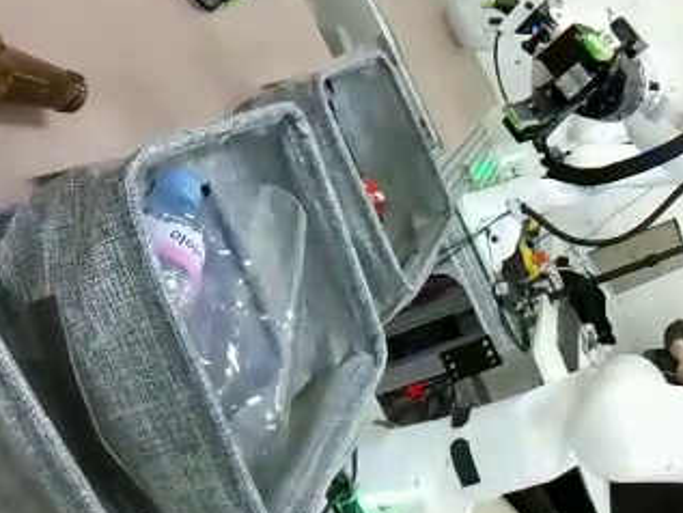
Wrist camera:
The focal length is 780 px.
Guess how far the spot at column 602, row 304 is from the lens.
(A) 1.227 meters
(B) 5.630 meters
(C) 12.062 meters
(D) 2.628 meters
D

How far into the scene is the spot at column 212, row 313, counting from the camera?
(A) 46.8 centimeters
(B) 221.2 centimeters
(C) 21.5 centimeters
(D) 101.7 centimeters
A

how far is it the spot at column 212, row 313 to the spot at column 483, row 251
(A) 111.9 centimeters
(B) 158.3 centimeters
B

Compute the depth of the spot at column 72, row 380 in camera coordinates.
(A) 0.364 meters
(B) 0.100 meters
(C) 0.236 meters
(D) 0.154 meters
A

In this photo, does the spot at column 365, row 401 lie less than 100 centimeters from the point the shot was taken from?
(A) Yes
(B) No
A

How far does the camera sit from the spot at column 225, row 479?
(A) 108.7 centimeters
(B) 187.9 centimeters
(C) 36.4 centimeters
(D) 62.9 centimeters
C

